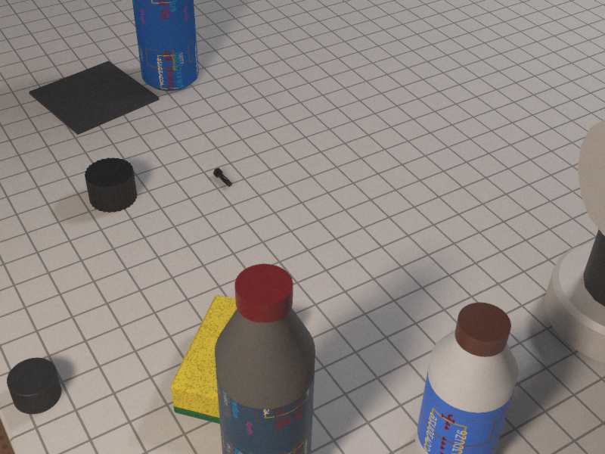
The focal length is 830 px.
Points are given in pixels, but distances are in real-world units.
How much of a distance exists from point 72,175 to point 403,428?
1.278 feet

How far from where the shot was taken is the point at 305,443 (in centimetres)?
49.7

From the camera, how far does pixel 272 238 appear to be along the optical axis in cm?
70.5

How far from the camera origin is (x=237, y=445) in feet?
1.585

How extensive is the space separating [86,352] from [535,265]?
364 mm

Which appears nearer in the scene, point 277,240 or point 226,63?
point 277,240

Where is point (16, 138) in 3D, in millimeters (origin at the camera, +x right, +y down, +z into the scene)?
(-277, -86, 806)

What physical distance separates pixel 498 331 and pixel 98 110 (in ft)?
1.702

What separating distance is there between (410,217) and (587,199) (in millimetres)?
187

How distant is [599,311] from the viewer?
60.1cm

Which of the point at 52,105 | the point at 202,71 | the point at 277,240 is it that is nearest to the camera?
the point at 277,240

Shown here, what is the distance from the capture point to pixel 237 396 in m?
0.451

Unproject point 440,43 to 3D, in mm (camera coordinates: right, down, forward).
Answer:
(159, -212, 961)

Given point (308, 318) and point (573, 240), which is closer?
point (308, 318)

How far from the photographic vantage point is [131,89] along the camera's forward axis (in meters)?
0.869

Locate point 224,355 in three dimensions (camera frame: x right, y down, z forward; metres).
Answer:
(-0.042, 0.069, 0.447)

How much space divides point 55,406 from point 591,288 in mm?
392

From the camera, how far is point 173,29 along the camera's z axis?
2.701 ft

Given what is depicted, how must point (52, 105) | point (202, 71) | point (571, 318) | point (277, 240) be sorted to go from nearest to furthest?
point (571, 318) < point (277, 240) < point (52, 105) < point (202, 71)

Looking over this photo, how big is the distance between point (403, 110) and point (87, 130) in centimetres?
31.8

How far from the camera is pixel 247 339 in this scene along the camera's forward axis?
43.5cm

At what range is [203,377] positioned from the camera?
55.6cm

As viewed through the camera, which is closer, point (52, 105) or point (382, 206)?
point (382, 206)
